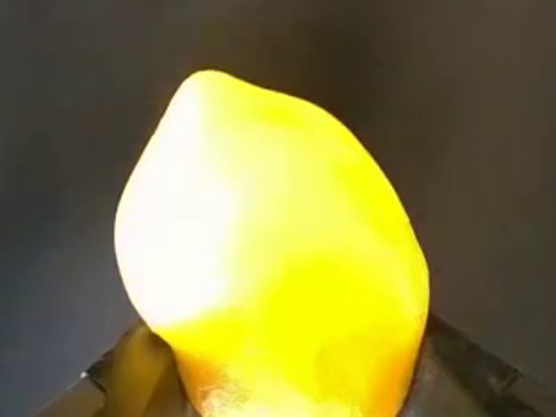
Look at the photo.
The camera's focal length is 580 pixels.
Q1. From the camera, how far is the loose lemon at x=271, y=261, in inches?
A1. The loose lemon at x=271, y=261 sits 3.1 inches from the camera.

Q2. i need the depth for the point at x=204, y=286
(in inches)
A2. In this image, the depth of the point at x=204, y=286 is roughly 3.3 inches.

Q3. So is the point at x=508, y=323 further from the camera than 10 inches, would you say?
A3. No.

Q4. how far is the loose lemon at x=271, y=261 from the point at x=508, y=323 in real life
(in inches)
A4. A straight line from the point at x=508, y=323 to the loose lemon at x=271, y=261 would be 3.5 inches long.

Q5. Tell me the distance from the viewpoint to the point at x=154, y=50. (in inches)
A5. The point at x=154, y=50 appears at a camera distance of 4.6 inches.

